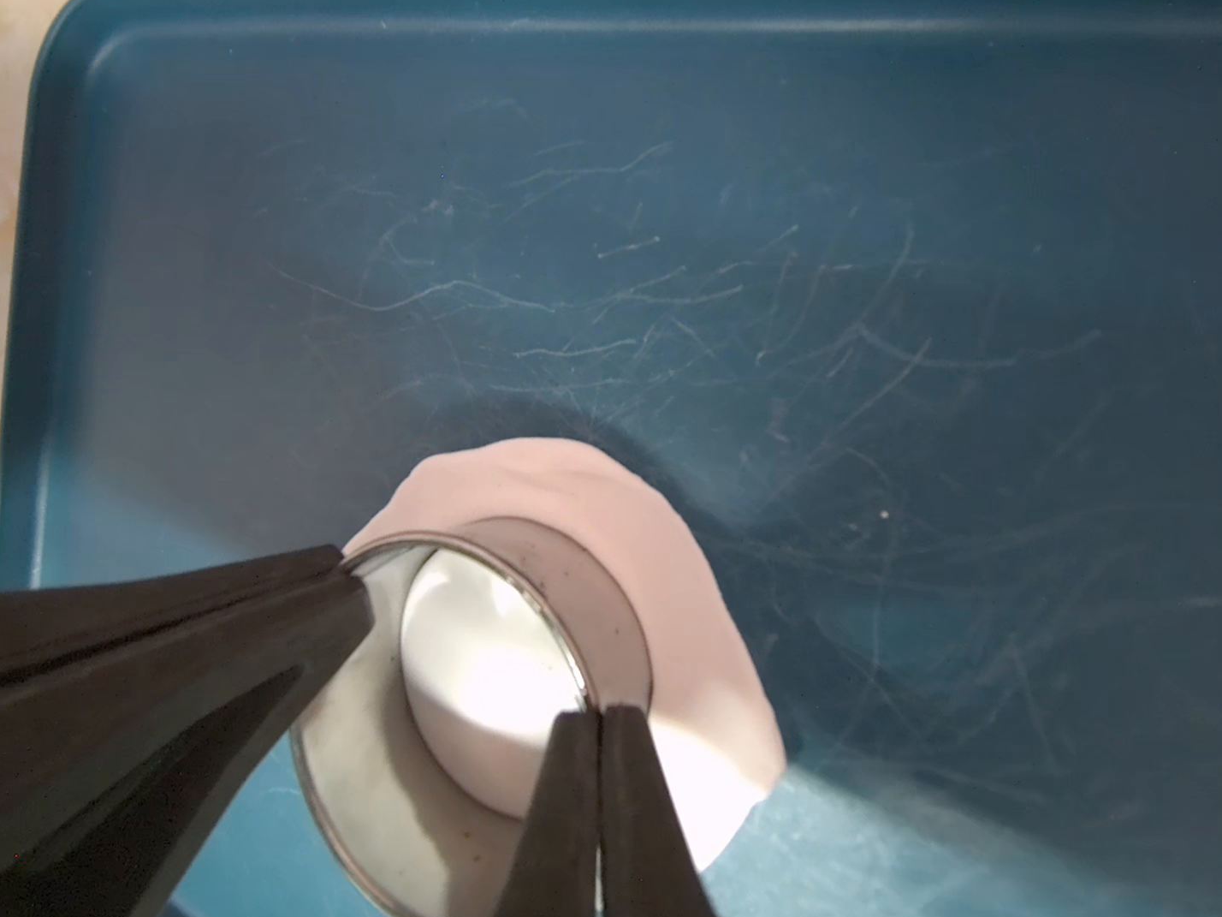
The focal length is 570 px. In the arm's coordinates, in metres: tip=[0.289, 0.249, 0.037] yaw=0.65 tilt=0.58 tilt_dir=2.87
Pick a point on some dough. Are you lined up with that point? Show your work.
Dough: pixel (691, 598)
Where the gripper would land: (629, 707)
Gap right in the image: about 0.010 m
Gap up in the image: about 0.019 m
Image right, in the arm's axes = (cos(yaw), sin(yaw)) = (cos(0.65), sin(0.65)) = (0.796, 0.605)
Image up, in the arm's axes = (-sin(yaw), cos(yaw)) = (-0.605, 0.796)
Move = gap right * image right + gap up * image up = 0.010 * (0.796, 0.605) + 0.019 * (-0.605, 0.796) = (-0.004, 0.021) m
New position = tip + move = (0.289, 0.249) + (-0.004, 0.021) = (0.285, 0.270) m
Length of the move = sqrt((-0.004)^2 + 0.021^2) = 0.021 m
Lined up (within 0.02 m)? 0.021 >= 0.02, so no
